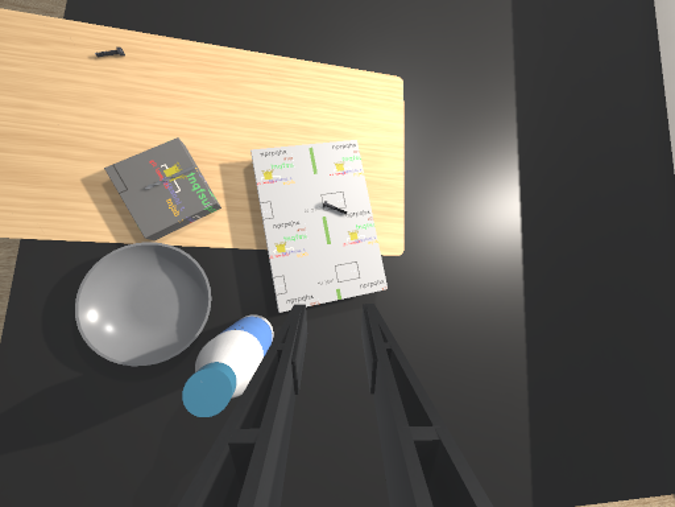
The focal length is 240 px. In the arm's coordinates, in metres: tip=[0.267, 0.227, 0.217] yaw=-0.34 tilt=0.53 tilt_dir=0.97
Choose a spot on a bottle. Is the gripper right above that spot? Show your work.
Bottle: at (227, 355)
Going straight down, the gripper lands at: (311, 294)
Error right in the image ≈ -0.069 m
Error up in the image ≈ -0.038 m
Image right, in the arm's axes = (cos(yaw), sin(yaw)) = (cos(-0.34), sin(-0.34)) = (0.943, -0.333)
Image up, in the arm's axes = (-sin(yaw), cos(yaw)) = (0.333, 0.943)
Move = error right * image right + error up * image up = -0.069 * (0.943, -0.333) + (-0.038) * (0.333, 0.943) = (-0.078, -0.013) m
New position = tip + move = (0.267, 0.227) + (-0.078, -0.013) = (0.189, 0.214) m
Distance to move = sqrt((-0.078)^2 + (-0.013)^2) = 0.079 m
Lined up (within 0.02 m)? 0.079 >= 0.02, so no
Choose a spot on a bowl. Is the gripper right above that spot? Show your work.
Bowl: at (143, 304)
Going straight down, the gripper lands at: (311, 294)
Error right in the image ≈ -0.204 m
Error up in the image ≈ -0.011 m
Image right, in the arm's axes = (cos(yaw), sin(yaw)) = (cos(-0.34), sin(-0.34)) = (0.943, -0.333)
Image up, in the arm's axes = (-sin(yaw), cos(yaw)) = (0.333, 0.943)
Move = error right * image right + error up * image up = -0.204 * (0.943, -0.333) + (-0.011) * (0.333, 0.943) = (-0.196, 0.058) m
New position = tip + move = (0.267, 0.227) + (-0.196, 0.058) = (0.071, 0.285) m
Distance to move = sqrt((-0.196)^2 + 0.058^2) = 0.204 m
Lined up (within 0.02 m)? 0.204 >= 0.02, so no
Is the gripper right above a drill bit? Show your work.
Drill bit: at (170, 177)
Going straight down, the gripper lands at: (311, 294)
Error right in the image ≈ -0.172 m
Error up in the image ≈ 0.143 m
Image right, in the arm's axes = (cos(yaw), sin(yaw)) = (cos(-0.34), sin(-0.34)) = (0.943, -0.333)
Image up, in the arm's axes = (-sin(yaw), cos(yaw)) = (0.333, 0.943)
Move = error right * image right + error up * image up = -0.172 * (0.943, -0.333) + 0.143 * (0.333, 0.943) = (-0.115, 0.192) m
New position = tip + move = (0.267, 0.227) + (-0.115, 0.192) = (0.152, 0.419) m
Distance to move = sqrt((-0.115)^2 + 0.192^2) = 0.224 m
Lined up (within 0.02 m)? 0.224 >= 0.02, so no
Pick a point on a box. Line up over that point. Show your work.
Box: at (166, 197)
Going straight down, the gripper lands at: (311, 294)
Error right in the image ≈ -0.177 m
Error up in the image ≈ 0.119 m
Image right, in the arm's axes = (cos(yaw), sin(yaw)) = (cos(-0.34), sin(-0.34)) = (0.943, -0.333)
Image up, in the arm's axes = (-sin(yaw), cos(yaw)) = (0.333, 0.943)
Move = error right * image right + error up * image up = -0.177 * (0.943, -0.333) + 0.119 * (0.333, 0.943) = (-0.127, 0.171) m
New position = tip + move = (0.267, 0.227) + (-0.127, 0.171) = (0.140, 0.398) m
Distance to move = sqrt((-0.127)^2 + 0.171^2) = 0.213 m
Lined up already (within 0.02 m)? 0.213 >= 0.02, so no
